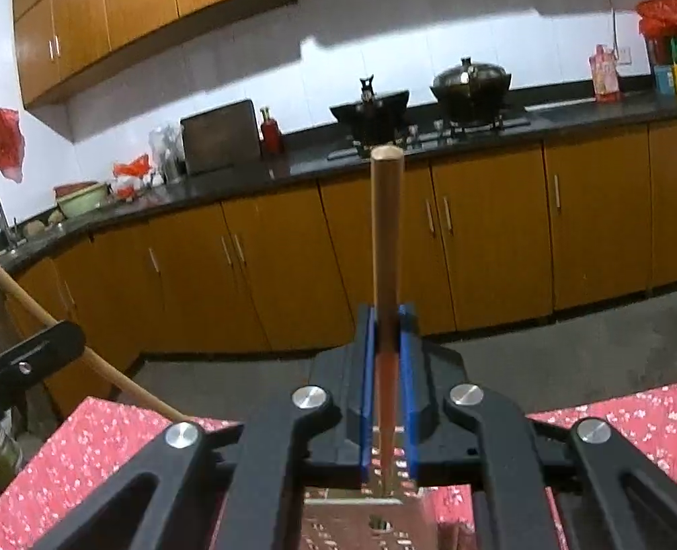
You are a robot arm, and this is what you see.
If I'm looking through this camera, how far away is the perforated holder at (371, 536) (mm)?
243 millimetres.
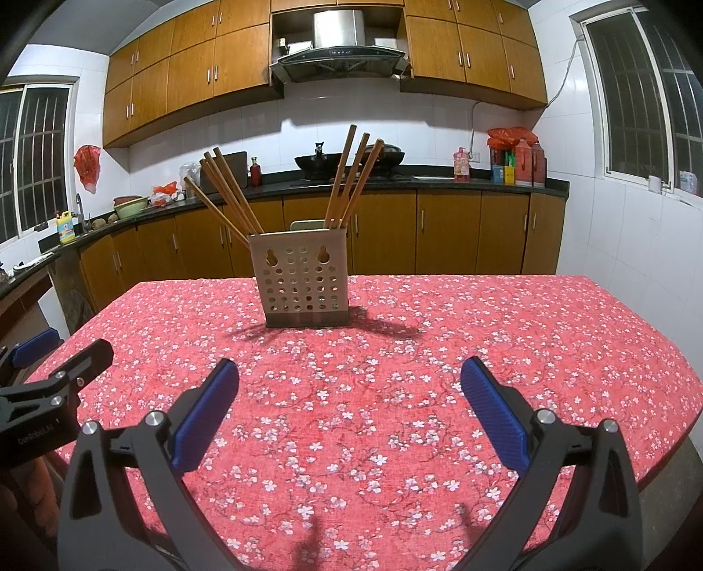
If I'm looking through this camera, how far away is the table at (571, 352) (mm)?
279 millimetres.
